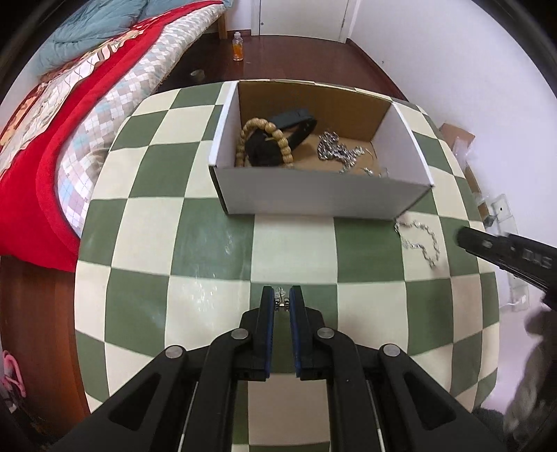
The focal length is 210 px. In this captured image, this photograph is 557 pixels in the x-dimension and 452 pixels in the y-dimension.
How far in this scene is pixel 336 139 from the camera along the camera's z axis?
9.29 inches

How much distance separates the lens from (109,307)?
0.505ft

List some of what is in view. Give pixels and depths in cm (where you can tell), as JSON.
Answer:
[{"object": "small silver earring", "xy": [280, 301]}, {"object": "wooden bead bracelet", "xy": [274, 140]}, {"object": "black watch band", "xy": [291, 122]}, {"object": "silver chain", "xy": [335, 153]}, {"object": "open white box", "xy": [323, 200], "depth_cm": 17.4}, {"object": "red blanket", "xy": [45, 138]}]

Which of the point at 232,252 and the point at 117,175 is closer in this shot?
the point at 232,252

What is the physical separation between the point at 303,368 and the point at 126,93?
51.2 centimetres

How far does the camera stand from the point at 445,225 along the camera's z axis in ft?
0.705

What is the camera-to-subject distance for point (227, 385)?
0.171 ft

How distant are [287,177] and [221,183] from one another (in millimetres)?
49

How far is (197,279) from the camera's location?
0.174m

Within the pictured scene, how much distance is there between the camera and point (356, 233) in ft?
0.656

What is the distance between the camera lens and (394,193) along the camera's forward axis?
158 millimetres

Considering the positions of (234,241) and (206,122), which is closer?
(234,241)

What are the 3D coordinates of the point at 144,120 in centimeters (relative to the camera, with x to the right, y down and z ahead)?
(-20.8, -17.7, 24.2)

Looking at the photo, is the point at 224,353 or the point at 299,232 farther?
the point at 299,232

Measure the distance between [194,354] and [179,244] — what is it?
134 mm

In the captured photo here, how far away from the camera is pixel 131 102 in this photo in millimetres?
287

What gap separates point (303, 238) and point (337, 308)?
0.070m

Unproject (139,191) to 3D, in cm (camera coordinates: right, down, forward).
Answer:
(-15.9, -5.0, 19.9)
